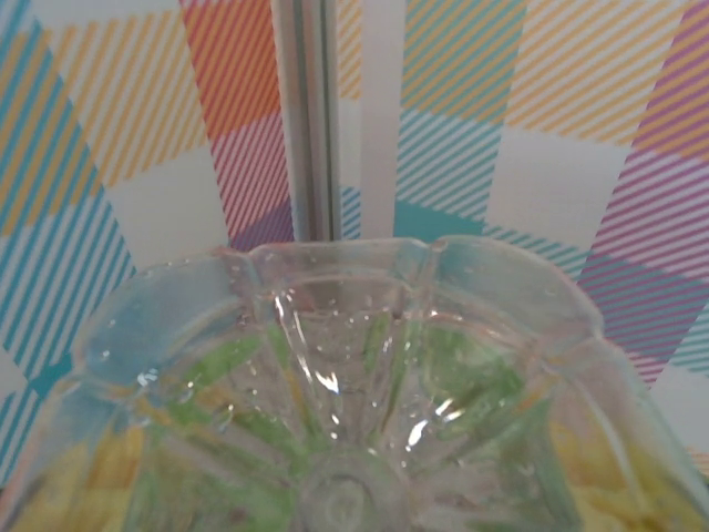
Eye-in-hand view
Q1. What's the distance to pixel [67, 54] from the camera position?
A1. 0.218 m.

Q2. What's the distance to pixel [311, 177] from the camera position?
A2. 0.418 m.

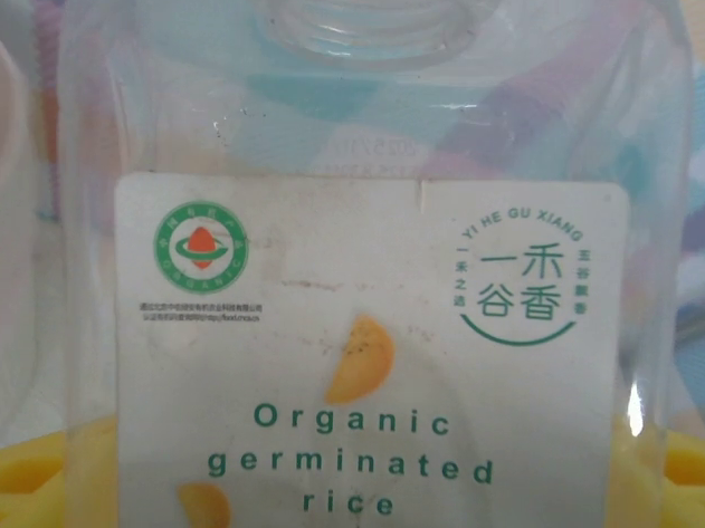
Q3. What's the distance to pixel [704, 393] from the camera position?
A3. 0.715 m.

Q4. What's the distance to pixel [697, 370] from the camera position?
A4. 0.731 m.

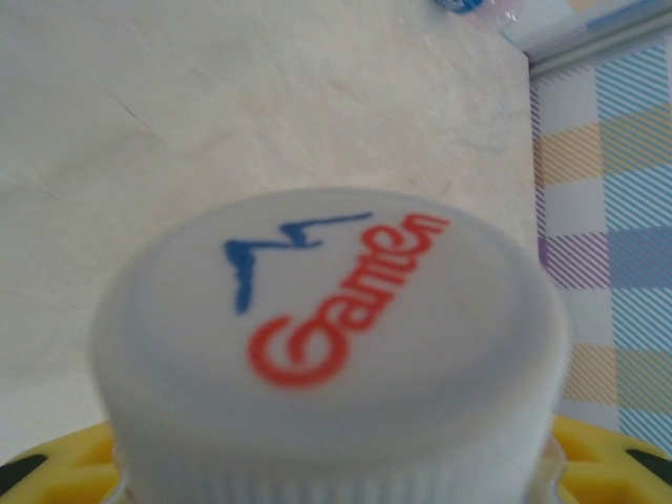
Q5. What's the distance to pixel [604, 384] from the camera position?
A5. 0.620 m.

Q6. What's the distance to pixel [51, 271] from the camera position?
A6. 0.217 m.

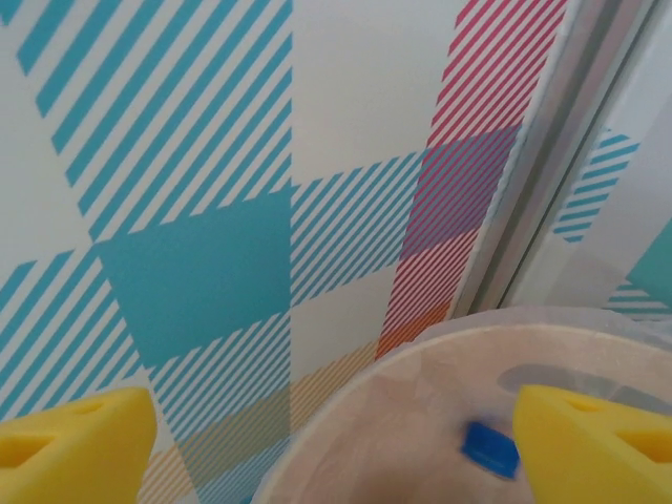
Q7. What's the distance to pixel [232, 461] from the camera position?
A7. 0.336 m.

Q8. What's the distance to pixel [83, 310] from the camera position?
A8. 0.171 m.

